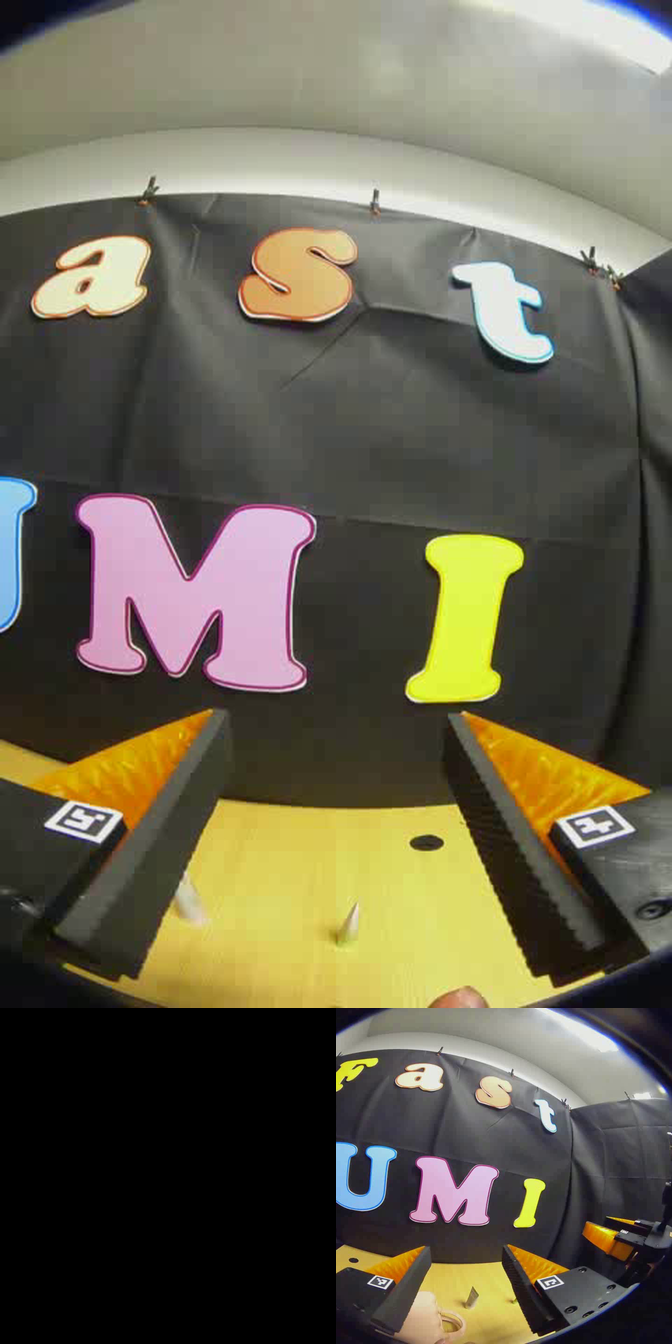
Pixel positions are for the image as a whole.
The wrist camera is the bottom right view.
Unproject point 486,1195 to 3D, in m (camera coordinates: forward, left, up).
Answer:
(0.656, 0.076, -0.098)

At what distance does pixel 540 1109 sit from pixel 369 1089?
3.288 feet

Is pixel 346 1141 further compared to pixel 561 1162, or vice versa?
pixel 561 1162

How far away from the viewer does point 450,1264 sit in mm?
617

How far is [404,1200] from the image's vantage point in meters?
0.498

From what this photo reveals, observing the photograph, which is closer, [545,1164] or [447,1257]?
[447,1257]

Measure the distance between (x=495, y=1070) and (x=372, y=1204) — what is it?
1090mm

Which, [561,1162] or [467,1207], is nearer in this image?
[467,1207]

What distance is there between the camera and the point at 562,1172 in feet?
3.061

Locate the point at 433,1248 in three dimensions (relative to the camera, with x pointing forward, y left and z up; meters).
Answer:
(0.567, 0.312, -0.394)

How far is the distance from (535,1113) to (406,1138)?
0.748 metres

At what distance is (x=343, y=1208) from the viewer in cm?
35.3

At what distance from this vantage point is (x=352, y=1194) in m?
0.370

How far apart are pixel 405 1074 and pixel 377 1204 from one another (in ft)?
2.465

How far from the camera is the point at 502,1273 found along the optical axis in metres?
0.634

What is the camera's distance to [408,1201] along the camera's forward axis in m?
0.507

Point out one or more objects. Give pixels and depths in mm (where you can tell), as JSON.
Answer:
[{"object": "loop handle", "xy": [460, 1324]}, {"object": "black cloth wall", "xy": [449, 1130], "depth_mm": 587}, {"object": "small upright silver-grey tube", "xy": [472, 1296]}]

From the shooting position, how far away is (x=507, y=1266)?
4.62 inches
